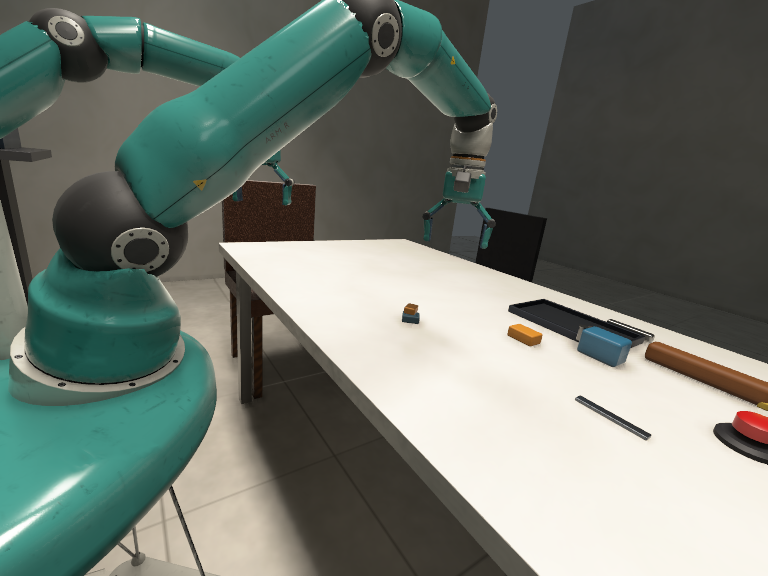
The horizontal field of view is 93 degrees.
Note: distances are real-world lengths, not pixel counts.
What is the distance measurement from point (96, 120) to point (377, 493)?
3.110 m

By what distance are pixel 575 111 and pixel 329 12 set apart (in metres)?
6.131

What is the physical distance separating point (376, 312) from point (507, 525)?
0.628m

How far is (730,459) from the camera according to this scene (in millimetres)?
561

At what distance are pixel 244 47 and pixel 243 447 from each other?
3070 millimetres

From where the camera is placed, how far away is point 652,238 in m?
4.667

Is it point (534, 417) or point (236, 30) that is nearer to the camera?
point (534, 417)

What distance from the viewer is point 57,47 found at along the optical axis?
1.693ft

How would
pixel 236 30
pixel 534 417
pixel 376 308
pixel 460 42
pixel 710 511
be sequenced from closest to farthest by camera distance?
1. pixel 710 511
2. pixel 534 417
3. pixel 376 308
4. pixel 236 30
5. pixel 460 42

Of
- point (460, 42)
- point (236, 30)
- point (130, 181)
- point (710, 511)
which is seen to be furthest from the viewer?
point (460, 42)

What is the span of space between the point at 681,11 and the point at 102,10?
577.6 centimetres

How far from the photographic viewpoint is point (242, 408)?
1.713 meters

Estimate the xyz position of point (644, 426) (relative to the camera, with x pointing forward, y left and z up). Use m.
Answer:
(0.619, -0.441, -0.234)

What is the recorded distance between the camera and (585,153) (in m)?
5.247

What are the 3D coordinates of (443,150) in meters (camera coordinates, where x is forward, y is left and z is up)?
(4.452, -0.724, 1.673)

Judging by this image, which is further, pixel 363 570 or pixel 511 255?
pixel 511 255

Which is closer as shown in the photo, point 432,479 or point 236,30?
point 432,479

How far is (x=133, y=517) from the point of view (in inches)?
12.45

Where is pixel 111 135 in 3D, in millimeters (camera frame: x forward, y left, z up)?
(2702, 2012, 1126)

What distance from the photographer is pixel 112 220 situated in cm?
31.7

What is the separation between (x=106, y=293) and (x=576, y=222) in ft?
19.888

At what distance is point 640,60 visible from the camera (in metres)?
4.600

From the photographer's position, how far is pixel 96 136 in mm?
2658
